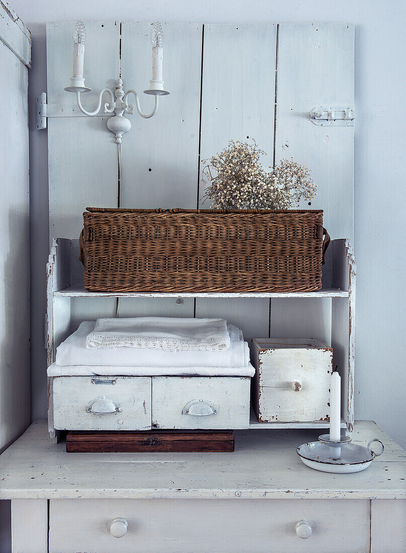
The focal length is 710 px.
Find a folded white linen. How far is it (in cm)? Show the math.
Pixel: (149, 371)
Edge pixels: (48, 371), (253, 371)
Span in pixels = 253 - 48 = 205 px
Actual span ≈ 46.4 cm
Depth = focal length · actual span / span in pixels = 710 · 46.4 / 205 = 160.7 cm
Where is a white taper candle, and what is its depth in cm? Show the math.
Pixel: (335, 407)
Edge pixels: (334, 441), (335, 371)
Span in pixels = √((335 - 334)² + (441 - 371)²) = 70 px
Actual span ≈ 15.1 cm
Depth = focal length · actual span / span in pixels = 710 · 15.1 / 70 = 153.2 cm
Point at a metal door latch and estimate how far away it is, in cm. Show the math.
Pixel: (332, 116)
Edge pixels: (310, 115), (354, 117)
Span in pixels = √((354 - 310)² + (117 - 115)²) = 44 px
Actual span ≈ 11.4 cm
Depth = focal length · actual span / span in pixels = 710 · 11.4 / 44 = 184.0 cm
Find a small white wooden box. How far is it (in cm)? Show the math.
Pixel: (291, 380)
Edge pixels: (286, 338), (296, 421)
Span in pixels = √((296 - 286)² + (421 - 338)²) = 84 px
Actual span ≈ 19.3 cm
Depth = focal length · actual span / span in pixels = 710 · 19.3 / 84 = 163.1 cm
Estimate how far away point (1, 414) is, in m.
1.659
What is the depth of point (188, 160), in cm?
184.4
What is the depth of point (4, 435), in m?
1.673
